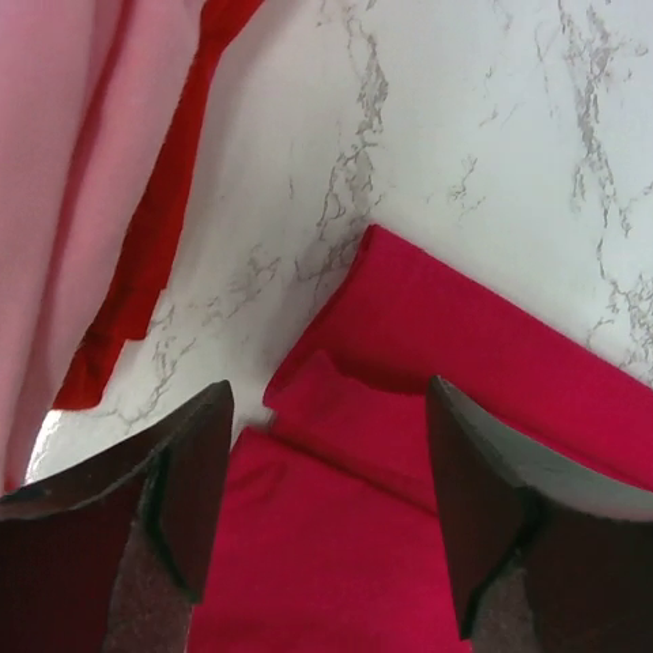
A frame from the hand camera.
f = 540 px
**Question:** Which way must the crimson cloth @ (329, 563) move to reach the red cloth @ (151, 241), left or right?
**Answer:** Left.

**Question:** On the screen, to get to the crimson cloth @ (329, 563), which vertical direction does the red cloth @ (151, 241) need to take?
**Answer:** Down.

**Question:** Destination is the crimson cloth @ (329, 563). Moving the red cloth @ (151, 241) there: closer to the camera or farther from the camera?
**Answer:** Farther.

